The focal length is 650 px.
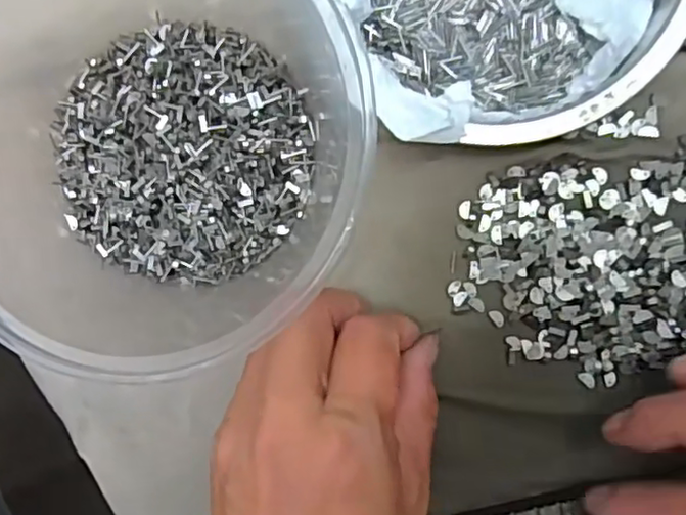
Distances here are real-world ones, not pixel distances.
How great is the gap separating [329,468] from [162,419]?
0.336 feet

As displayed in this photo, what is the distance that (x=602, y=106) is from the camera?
0.732ft

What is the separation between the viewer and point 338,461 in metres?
0.18

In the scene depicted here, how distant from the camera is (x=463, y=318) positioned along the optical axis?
0.25 m

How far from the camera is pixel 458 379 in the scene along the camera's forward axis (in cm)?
24.8

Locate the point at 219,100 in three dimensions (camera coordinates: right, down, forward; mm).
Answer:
(-47, -58, 235)

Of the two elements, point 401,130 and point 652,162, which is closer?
point 401,130

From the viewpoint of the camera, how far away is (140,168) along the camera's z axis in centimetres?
23.3

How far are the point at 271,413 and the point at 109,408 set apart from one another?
0.10 m

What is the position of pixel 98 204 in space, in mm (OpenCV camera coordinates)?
(-95, -20, 238)

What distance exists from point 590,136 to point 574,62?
26 mm

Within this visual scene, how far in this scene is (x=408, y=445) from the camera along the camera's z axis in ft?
0.70

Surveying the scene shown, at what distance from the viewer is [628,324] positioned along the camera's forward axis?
0.24m

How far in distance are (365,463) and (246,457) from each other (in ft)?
0.12

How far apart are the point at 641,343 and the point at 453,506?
9.0 centimetres

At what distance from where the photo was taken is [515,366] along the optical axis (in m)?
0.25

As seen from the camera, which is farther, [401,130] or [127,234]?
[127,234]

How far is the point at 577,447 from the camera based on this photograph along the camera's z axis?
24.7cm

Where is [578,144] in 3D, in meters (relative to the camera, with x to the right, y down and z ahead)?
(0.080, -0.040, 0.243)

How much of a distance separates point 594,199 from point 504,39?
6.5 cm
